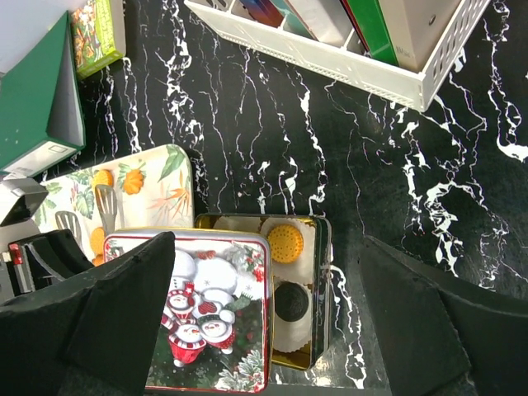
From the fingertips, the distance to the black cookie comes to 0.269 m.
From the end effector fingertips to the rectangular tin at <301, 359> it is 0.266 m.
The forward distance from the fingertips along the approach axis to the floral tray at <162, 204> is 0.254 m.
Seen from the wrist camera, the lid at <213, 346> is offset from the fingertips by 0.053 m left.
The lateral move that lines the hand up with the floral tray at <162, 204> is 0.168 m left.
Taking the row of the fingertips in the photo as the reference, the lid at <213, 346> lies below it.
